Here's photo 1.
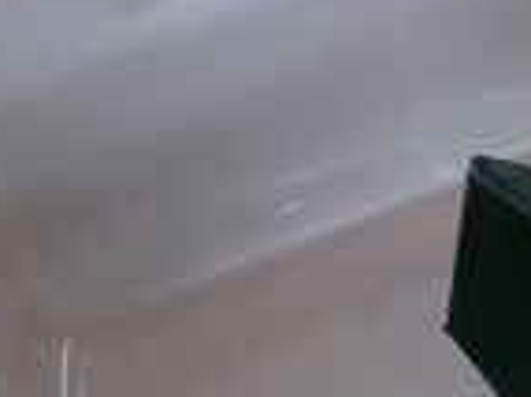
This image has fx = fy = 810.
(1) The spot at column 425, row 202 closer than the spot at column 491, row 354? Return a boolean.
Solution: false
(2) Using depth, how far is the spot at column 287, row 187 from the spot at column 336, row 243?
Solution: approximately 0.025 m
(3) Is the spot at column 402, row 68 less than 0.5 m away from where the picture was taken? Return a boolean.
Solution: true
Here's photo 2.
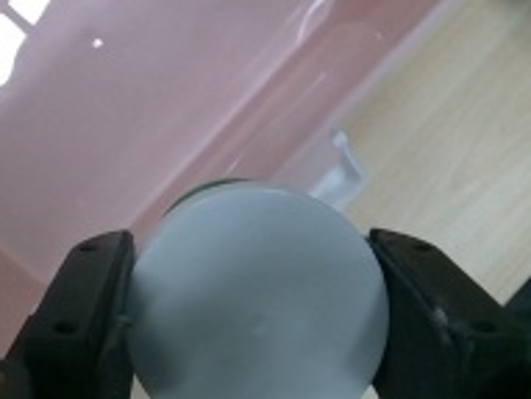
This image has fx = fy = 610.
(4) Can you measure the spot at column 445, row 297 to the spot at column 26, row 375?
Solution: approximately 0.054 m
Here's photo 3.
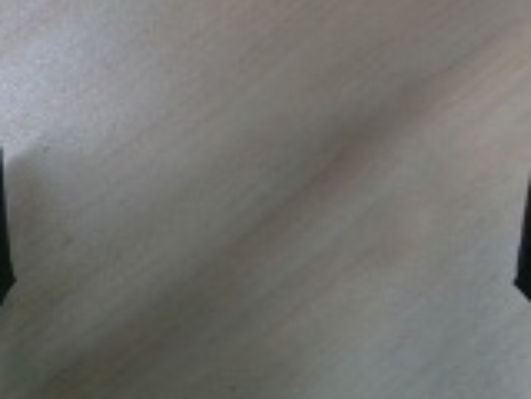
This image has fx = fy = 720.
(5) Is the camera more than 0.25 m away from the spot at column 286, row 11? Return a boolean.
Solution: false
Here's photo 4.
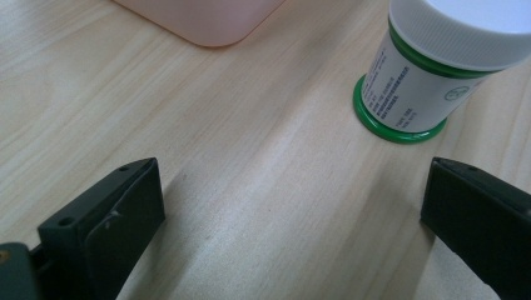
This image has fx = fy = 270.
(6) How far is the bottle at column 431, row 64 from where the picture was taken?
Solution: approximately 0.078 m
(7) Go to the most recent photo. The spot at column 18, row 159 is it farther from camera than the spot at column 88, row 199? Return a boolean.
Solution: true
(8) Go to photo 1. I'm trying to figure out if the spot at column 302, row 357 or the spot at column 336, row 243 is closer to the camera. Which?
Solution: the spot at column 302, row 357
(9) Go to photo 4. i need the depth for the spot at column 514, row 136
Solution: approximately 0.114 m
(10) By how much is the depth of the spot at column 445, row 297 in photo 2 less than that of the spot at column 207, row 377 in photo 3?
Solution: 0.033 m
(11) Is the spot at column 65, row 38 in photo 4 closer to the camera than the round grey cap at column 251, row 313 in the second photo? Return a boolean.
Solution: false
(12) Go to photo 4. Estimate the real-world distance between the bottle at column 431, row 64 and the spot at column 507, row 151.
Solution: approximately 0.067 m
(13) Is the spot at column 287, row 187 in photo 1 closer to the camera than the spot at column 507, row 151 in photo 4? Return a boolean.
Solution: false
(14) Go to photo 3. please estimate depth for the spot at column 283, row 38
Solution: approximately 0.119 m
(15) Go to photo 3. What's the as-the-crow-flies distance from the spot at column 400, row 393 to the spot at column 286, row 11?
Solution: approximately 0.065 m
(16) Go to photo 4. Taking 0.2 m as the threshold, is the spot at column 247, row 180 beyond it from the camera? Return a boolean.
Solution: false
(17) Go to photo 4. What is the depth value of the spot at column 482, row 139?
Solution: approximately 0.113 m
